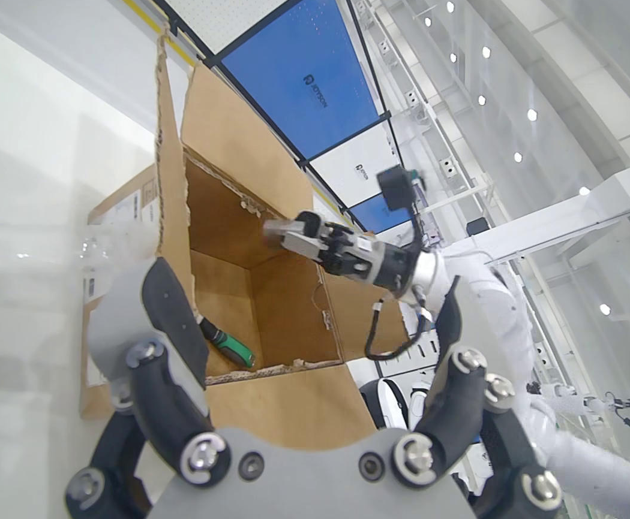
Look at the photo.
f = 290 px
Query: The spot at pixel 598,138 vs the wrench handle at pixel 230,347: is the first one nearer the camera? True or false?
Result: False.
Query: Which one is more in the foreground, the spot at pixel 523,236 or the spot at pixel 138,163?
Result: spot at pixel 138,163
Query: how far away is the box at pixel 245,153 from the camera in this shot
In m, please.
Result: 0.39
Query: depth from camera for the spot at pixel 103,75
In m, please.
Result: 1.25
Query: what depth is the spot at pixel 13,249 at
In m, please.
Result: 0.26
